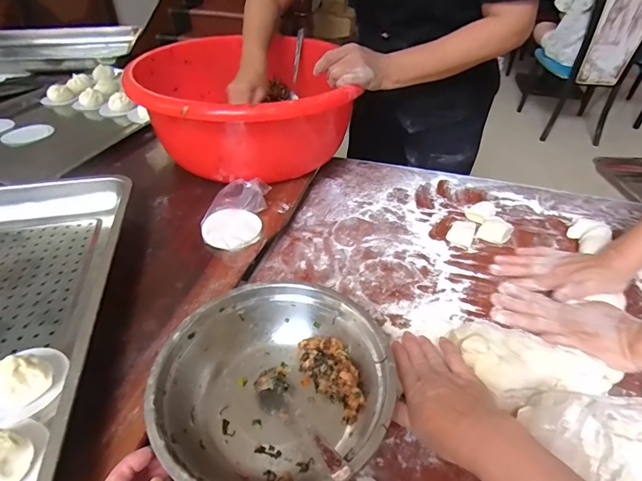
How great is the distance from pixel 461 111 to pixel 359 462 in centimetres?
68.2

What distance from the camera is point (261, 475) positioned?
1.258 feet

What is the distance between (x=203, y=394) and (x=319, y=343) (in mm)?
140

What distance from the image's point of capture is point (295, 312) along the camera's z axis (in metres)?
0.496

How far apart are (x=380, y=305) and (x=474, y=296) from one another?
0.435 feet

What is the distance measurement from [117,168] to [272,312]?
481mm

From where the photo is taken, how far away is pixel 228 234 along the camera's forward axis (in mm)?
564

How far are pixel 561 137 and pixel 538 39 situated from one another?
0.572 m

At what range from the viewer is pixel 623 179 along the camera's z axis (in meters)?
1.237

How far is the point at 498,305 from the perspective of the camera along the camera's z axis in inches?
20.80

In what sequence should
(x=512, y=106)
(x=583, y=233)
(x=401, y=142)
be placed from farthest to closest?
1. (x=512, y=106)
2. (x=401, y=142)
3. (x=583, y=233)

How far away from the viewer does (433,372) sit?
42.0 centimetres

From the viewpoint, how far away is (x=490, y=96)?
2.645 ft

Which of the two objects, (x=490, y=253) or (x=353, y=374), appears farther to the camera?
(x=490, y=253)

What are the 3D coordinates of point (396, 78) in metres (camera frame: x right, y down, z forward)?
(0.126, -0.272, 0.665)

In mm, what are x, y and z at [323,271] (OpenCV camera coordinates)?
(4, 47, 598)

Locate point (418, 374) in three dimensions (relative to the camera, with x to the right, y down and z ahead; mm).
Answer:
(103, 142, 420)

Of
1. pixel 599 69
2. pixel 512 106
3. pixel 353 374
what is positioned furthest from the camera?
pixel 512 106

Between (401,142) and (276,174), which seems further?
(401,142)

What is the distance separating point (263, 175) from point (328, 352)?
0.353 meters

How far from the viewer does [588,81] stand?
6.398 feet

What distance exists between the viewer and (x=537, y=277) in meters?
0.556

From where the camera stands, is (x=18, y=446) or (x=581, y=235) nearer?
(x=18, y=446)
